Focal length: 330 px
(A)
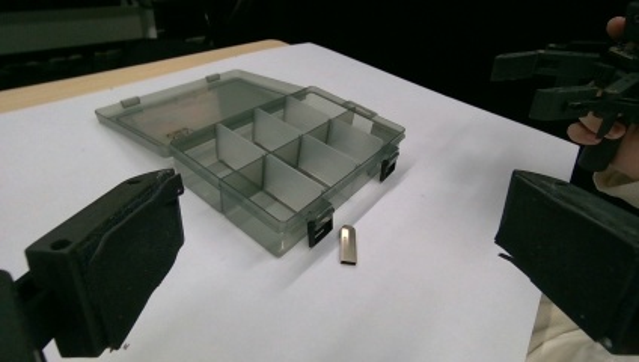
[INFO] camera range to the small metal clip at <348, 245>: 10.3 inches
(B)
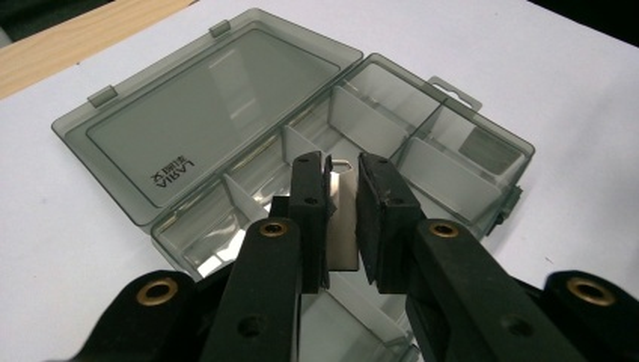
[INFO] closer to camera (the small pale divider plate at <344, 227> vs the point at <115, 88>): the small pale divider plate at <344, 227>
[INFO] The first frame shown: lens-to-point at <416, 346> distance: 8.2 inches
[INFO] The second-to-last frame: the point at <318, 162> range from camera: 12.3 inches
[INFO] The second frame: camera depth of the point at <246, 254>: 2.6 inches
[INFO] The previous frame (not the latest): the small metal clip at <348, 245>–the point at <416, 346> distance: 3.4 inches
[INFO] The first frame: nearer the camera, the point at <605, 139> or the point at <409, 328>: the point at <409, 328>
